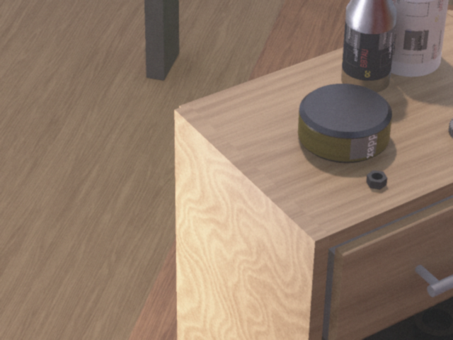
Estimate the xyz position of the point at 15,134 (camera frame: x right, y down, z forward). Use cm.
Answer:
(-53.6, -9.1, 356.2)

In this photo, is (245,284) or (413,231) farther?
(245,284)

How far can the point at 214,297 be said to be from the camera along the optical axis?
1.395m

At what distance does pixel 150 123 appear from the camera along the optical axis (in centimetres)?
360.6

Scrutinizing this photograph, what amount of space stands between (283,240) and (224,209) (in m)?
0.100

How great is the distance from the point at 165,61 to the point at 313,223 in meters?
2.574

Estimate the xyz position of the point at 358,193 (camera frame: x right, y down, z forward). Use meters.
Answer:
(0.116, 0.021, 1.233)

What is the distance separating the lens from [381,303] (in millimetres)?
1264

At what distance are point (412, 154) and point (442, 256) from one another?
0.097m

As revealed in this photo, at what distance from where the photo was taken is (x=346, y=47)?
134.1cm

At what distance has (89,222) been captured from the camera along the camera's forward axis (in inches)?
129.48

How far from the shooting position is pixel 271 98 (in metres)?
1.347

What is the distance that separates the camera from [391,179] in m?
1.249

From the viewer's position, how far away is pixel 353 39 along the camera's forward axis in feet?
4.351

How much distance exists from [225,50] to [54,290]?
1055 mm

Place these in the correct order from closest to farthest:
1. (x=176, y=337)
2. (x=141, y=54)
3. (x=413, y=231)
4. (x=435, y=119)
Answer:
(x=413, y=231)
(x=435, y=119)
(x=176, y=337)
(x=141, y=54)

